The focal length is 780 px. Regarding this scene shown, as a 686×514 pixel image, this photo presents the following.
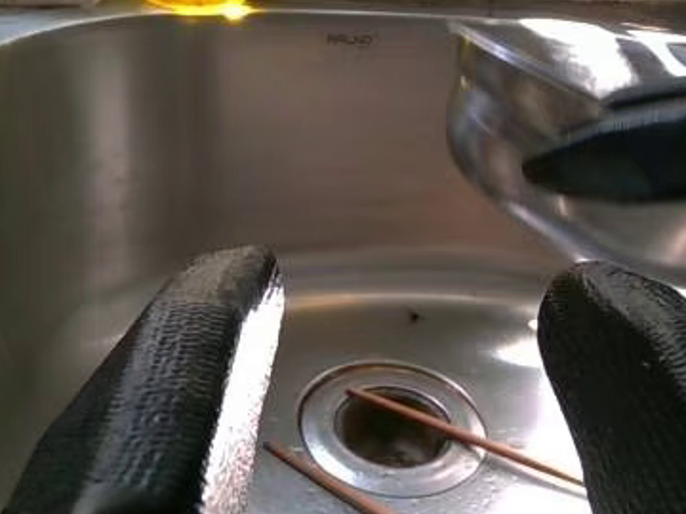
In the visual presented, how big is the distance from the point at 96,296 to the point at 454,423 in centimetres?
21.6

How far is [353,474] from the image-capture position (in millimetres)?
419

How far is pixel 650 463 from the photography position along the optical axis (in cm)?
7.1

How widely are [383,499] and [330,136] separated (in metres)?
0.23

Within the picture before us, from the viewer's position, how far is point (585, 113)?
225 millimetres

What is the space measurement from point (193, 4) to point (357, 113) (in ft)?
0.40

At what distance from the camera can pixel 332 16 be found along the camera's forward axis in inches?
18.75

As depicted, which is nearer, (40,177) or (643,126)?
(643,126)

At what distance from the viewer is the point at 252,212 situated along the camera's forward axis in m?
0.51

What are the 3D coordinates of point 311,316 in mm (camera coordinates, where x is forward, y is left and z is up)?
(521, 20, -40)

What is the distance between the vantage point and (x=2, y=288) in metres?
0.34

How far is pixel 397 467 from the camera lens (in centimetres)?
42.8

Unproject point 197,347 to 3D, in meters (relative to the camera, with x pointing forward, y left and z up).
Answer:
(0.070, 0.013, -0.008)

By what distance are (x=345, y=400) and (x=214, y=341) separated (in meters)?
0.41

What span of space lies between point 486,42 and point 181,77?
0.811 feet

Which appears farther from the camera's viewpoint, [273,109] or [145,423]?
[273,109]

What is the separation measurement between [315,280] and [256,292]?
45.0 centimetres

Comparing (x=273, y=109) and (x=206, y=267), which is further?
(x=273, y=109)

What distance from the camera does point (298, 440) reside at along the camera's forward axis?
17.16 inches

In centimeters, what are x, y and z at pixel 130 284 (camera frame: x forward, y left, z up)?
(46.5, 12.5, -1.6)

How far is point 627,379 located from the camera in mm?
78

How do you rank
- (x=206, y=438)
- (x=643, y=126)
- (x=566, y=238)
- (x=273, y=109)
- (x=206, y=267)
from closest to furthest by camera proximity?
(x=206, y=438) < (x=206, y=267) < (x=643, y=126) < (x=566, y=238) < (x=273, y=109)

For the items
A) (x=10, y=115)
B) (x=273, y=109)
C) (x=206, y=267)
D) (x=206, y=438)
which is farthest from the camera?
(x=273, y=109)
